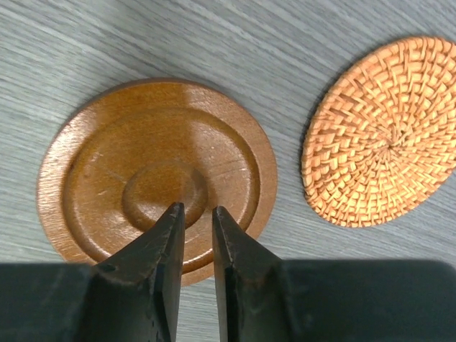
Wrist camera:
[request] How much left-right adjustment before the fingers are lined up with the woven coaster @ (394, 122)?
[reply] right by 10.2 centimetres
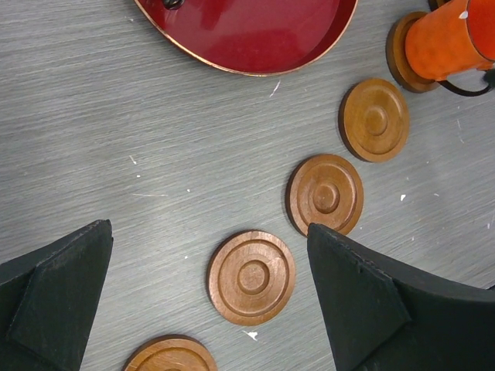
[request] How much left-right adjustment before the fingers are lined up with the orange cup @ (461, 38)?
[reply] right by 28.4 centimetres
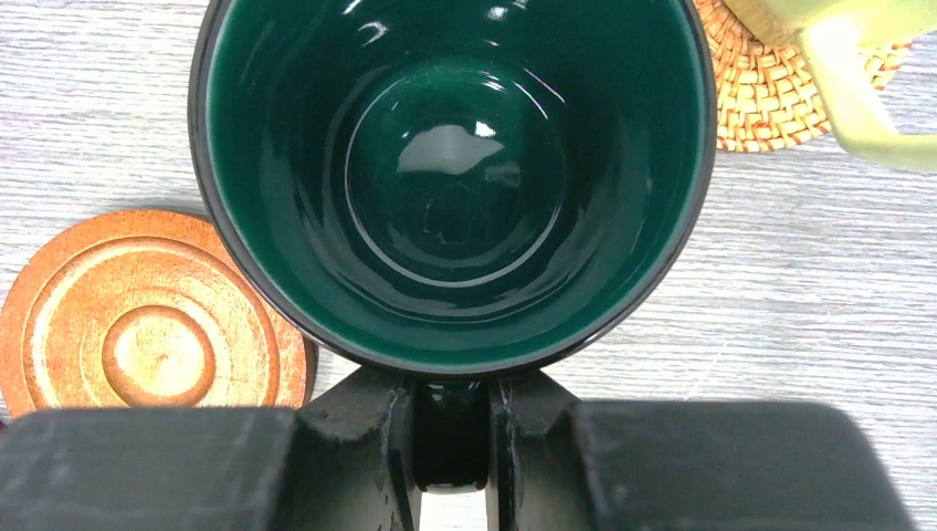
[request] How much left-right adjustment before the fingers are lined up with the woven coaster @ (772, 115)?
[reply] right by 11.1 centimetres
